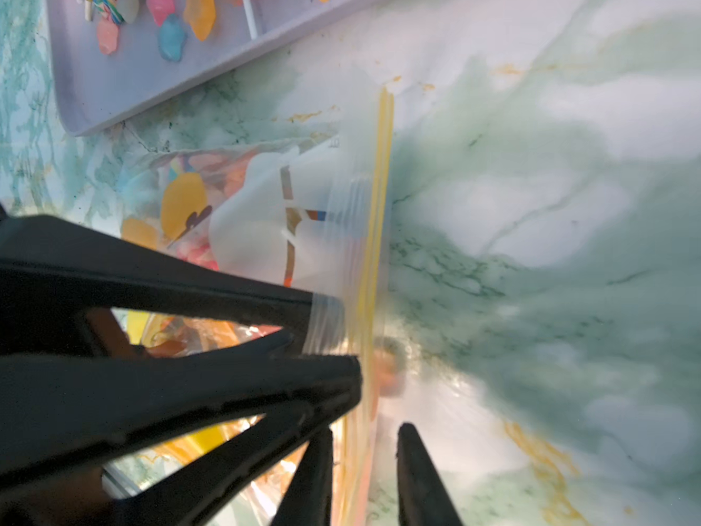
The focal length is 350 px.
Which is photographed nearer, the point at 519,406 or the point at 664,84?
the point at 664,84

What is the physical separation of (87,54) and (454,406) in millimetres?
322

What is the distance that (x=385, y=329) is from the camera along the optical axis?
13.2 cm

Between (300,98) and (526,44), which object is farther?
(300,98)

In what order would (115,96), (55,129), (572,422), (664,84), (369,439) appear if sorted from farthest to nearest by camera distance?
(55,129), (115,96), (369,439), (572,422), (664,84)

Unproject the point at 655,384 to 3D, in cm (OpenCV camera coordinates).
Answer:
(7.6, 2.8, 8.8)

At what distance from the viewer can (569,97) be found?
0.298 feet

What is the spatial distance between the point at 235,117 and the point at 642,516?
197mm

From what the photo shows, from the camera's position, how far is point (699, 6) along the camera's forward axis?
75 mm

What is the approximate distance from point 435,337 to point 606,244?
5.5cm

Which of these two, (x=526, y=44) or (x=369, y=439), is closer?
(x=526, y=44)

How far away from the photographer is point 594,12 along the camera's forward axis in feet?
0.280

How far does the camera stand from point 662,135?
0.266 ft

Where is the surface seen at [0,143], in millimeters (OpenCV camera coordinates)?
(-441, -140, 441)

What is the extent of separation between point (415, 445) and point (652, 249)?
73mm

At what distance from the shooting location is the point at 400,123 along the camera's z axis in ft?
0.390

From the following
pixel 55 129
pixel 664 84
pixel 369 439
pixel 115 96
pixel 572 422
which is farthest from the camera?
pixel 55 129

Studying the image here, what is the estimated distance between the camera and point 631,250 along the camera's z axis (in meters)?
0.087

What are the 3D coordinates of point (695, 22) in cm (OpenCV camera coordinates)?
(7.8, -5.0, 7.5)

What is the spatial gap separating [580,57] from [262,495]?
211 mm

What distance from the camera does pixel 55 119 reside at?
0.315 m

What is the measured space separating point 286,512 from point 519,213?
0.293 feet

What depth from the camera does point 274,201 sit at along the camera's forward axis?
0.122 metres
